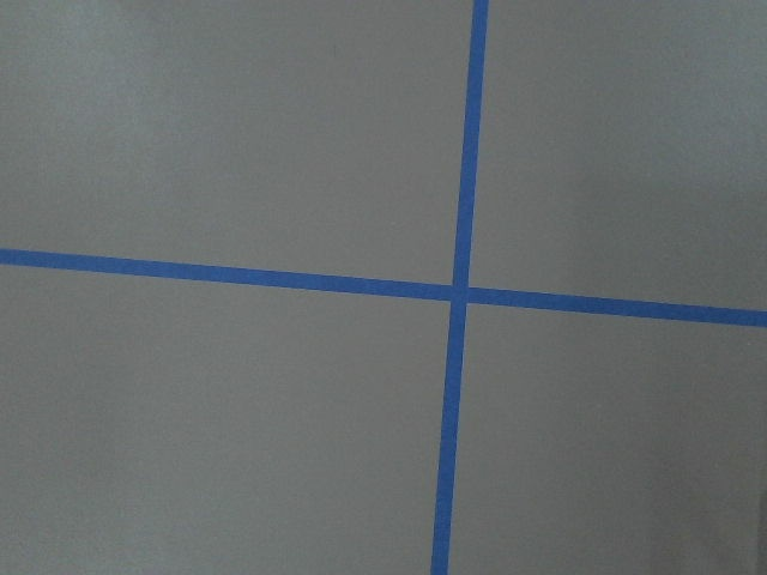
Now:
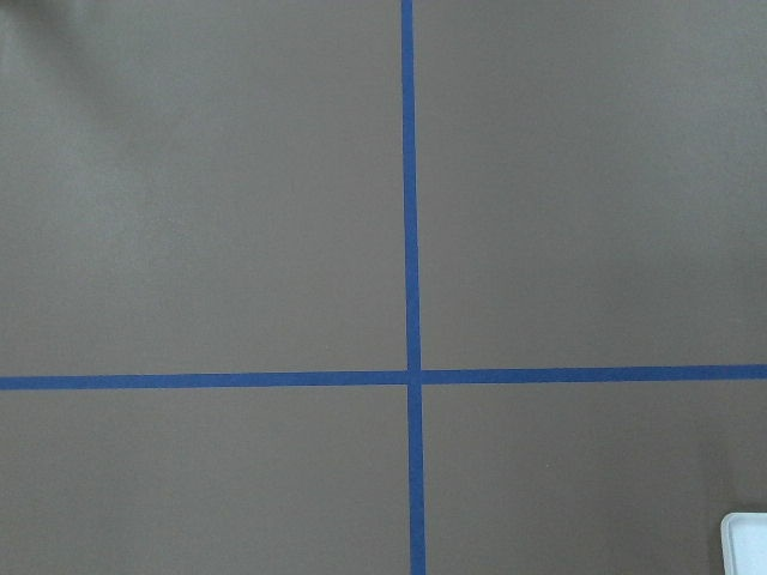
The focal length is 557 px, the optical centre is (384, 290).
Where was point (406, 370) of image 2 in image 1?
[451, 285]
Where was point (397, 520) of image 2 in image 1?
[425, 448]
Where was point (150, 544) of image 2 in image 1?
[146, 449]
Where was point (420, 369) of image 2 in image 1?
[467, 285]
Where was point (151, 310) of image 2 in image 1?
[156, 185]
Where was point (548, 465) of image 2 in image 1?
[598, 404]
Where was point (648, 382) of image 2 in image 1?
[720, 326]
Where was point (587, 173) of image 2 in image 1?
[686, 76]
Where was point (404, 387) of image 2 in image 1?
[447, 304]
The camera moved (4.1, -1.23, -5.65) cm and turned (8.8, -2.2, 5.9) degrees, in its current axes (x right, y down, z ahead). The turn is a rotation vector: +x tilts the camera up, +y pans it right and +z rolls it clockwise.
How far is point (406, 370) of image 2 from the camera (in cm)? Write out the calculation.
Same point in image 1: (451, 285)
Lens distortion: small
Corrected for the turn = (451, 285) rotated by (-8.8, 2.2, -5.9) degrees = (477, 363)
Shift in x = 477 - 406 = 71 px
Pixels from centre = 477 - 384 = 93 px
Depth = (focal length * move right - pixels from centre * move ahead) / shift = (557 * 4.1 - 93 * (-5.65)) / 71 = (2283.7 - (-525.45)) / 71 = 2809.15 / 71 = 39.6 cm
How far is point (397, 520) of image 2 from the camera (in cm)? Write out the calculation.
Same point in image 1: (425, 448)
Lens distortion: small
Corrected for the turn = (425, 448) rotated by (-8.8, 2.2, -5.9) degrees = (471, 540)
Shift in x = 471 - 397 = 74 px
Pixels from centre = 471 - 384 = 87 px
Depth = (focal length * move right - pixels from centre * move ahead) / shift = (557 * 4.1 - 87 * (-5.65)) / 74 = (2283.7 - (-491.55)) / 74 = 2775.25 / 74 = 37.5 cm
